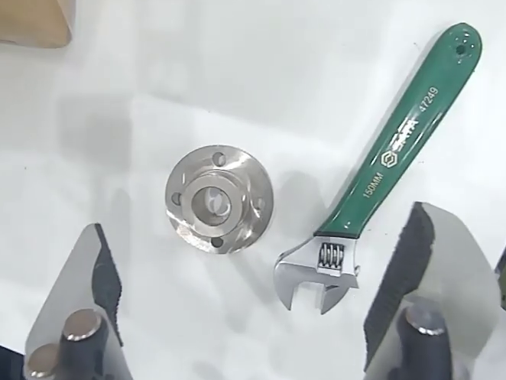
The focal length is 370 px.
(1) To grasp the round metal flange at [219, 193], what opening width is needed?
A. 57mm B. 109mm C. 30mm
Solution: A. 57mm
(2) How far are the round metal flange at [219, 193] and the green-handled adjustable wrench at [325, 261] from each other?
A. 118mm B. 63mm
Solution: B. 63mm
